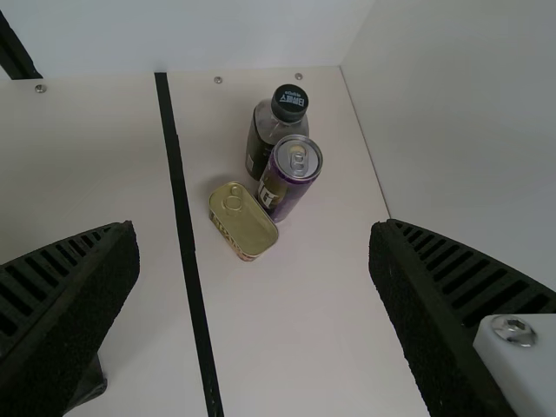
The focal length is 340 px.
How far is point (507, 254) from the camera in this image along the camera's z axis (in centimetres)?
36.0

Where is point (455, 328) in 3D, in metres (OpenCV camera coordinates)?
(0.035, 0.024, 0.067)

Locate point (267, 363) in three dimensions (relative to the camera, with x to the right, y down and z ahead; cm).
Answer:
(-1.4, 19.6, 42.8)

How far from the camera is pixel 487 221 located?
1.241ft

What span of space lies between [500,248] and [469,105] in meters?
0.161

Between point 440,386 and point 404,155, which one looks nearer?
point 440,386

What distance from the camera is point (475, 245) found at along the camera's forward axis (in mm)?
398

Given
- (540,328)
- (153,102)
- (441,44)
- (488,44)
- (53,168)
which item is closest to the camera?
(540,328)

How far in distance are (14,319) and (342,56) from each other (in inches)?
24.86

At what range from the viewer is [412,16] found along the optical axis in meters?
0.438

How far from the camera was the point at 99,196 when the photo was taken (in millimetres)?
454

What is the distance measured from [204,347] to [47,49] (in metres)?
0.442

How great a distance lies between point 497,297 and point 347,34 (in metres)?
0.576

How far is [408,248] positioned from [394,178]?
455mm

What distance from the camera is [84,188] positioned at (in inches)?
17.83

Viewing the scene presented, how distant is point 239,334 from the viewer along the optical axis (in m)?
0.433

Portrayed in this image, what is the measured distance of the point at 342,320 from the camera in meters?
0.468

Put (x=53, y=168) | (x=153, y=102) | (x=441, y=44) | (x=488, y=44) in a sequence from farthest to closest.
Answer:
(x=153, y=102)
(x=53, y=168)
(x=441, y=44)
(x=488, y=44)

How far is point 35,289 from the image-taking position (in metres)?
0.078

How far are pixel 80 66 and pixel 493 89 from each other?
0.534m

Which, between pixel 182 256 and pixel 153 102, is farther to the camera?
pixel 153 102

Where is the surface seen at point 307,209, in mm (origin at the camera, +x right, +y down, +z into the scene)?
(44, 3, 514)

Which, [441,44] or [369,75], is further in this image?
[369,75]
